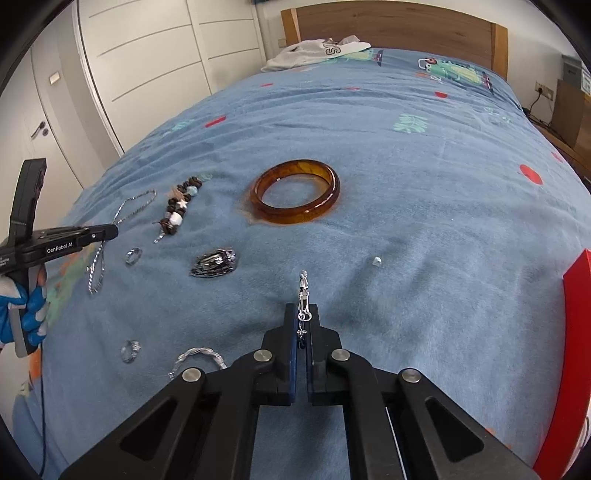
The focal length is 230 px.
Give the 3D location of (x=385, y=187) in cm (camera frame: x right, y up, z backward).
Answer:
(7.2, 5.4, -17.8)

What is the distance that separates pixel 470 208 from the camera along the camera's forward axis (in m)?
0.153

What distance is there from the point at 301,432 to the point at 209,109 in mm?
684

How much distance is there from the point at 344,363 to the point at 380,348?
0.122 feet

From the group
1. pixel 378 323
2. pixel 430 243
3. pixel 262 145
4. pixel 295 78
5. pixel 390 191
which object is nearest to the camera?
pixel 378 323

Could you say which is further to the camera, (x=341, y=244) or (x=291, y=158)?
(x=291, y=158)

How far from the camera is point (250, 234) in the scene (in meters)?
0.170

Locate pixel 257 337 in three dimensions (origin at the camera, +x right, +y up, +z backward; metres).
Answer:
(-0.024, -0.047, -0.119)

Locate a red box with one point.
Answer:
(576, 350)

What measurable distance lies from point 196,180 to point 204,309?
15.6cm

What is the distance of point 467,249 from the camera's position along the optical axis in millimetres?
130

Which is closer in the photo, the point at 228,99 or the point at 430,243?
the point at 430,243

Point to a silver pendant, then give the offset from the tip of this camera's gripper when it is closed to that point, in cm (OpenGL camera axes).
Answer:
(214, 263), offset (-6.3, 2.8, -2.5)

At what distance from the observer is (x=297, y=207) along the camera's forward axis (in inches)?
6.67

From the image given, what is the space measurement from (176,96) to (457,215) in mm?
1439

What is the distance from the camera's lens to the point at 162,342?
0.414ft

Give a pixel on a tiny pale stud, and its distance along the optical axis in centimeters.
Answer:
(376,261), 13.3 centimeters

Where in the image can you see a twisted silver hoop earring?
(303, 291)

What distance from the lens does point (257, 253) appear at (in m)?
0.156

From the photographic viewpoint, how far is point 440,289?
115 mm

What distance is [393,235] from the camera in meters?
0.145

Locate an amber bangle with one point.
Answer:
[295, 197]
